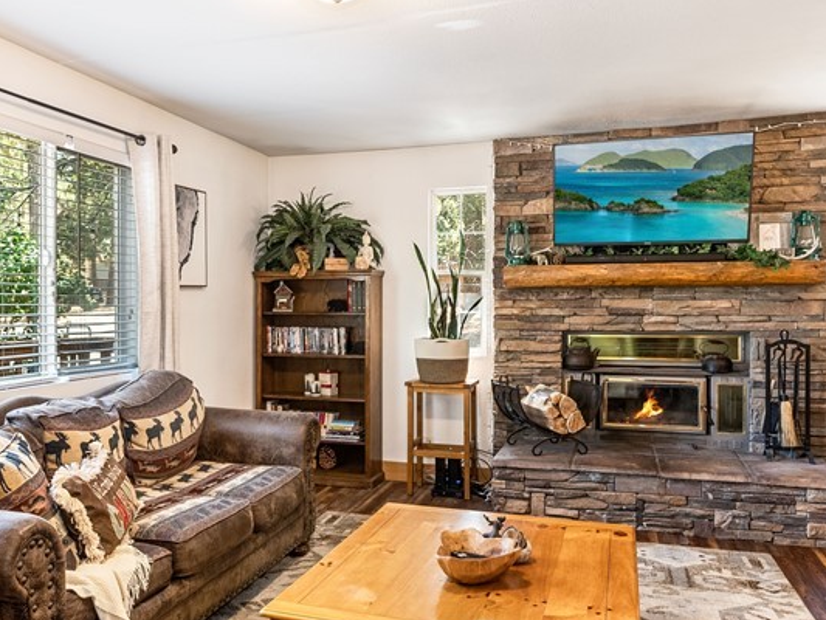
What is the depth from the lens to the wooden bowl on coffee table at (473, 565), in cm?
227.7
